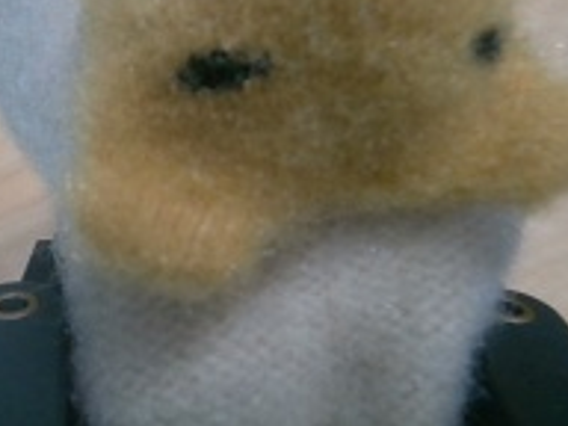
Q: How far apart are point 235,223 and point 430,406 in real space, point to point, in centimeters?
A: 3
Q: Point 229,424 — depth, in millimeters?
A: 63
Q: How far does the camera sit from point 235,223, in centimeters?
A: 6
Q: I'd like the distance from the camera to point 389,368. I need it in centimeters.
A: 7
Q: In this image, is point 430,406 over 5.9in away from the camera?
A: No
